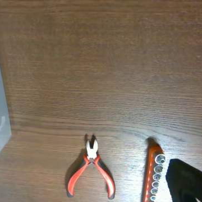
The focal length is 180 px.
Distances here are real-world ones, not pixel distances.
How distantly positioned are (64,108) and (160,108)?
13.4cm

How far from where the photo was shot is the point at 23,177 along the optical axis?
0.29 metres

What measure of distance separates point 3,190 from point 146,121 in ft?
0.87

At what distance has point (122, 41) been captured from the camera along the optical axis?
0.23 m

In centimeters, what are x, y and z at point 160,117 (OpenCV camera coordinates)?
(8.2, 2.2, 26.7)

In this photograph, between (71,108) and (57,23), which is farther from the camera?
(71,108)

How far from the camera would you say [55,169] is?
0.29m

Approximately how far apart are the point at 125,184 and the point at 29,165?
0.16 metres

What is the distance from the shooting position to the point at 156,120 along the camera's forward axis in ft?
0.88

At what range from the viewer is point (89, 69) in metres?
0.24

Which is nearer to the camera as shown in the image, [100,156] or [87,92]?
[87,92]

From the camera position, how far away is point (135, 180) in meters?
0.30

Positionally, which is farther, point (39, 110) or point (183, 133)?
point (183, 133)

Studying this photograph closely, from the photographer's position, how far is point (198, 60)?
0.25m

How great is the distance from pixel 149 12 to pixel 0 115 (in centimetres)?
23.1

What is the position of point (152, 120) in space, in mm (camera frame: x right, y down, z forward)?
(72, 27, 268)

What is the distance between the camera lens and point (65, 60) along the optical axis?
23.8 centimetres
